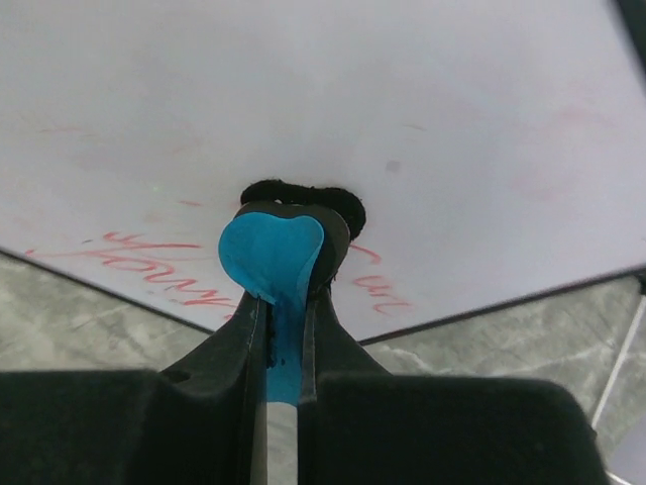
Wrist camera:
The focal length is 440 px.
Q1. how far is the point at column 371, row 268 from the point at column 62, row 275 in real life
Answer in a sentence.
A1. As the crow flies, the point at column 62, row 275 to the point at column 371, row 268 is 15.7 cm.

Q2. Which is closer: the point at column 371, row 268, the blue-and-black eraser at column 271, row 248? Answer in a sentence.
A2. Of the point at column 371, row 268 and the blue-and-black eraser at column 271, row 248, the one in front from the camera's view is the blue-and-black eraser at column 271, row 248.

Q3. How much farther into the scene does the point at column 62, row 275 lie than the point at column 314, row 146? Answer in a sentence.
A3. With the point at column 314, row 146 set to zero depth, the point at column 62, row 275 sits at 9.5 cm.

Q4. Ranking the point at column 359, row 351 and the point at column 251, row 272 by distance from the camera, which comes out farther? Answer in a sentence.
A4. Of the point at column 359, row 351 and the point at column 251, row 272, the camera is farther from the point at column 251, row 272.

